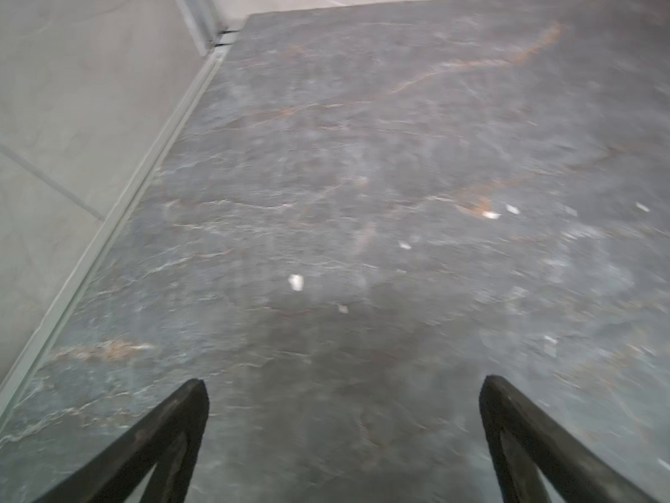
depth to point column 317, row 347: 15.8 cm
depth order point column 586, row 84 vs point column 104, row 185 - farther: point column 104, row 185
point column 465, row 337 or point column 623, row 103 farther away: point column 623, row 103
point column 299, row 108 depth estimate: 25.2 cm
measured distance point column 104, row 185 to point column 465, row 337: 34.9 cm
sensor-to-point column 73, row 86 distance: 25.3 cm
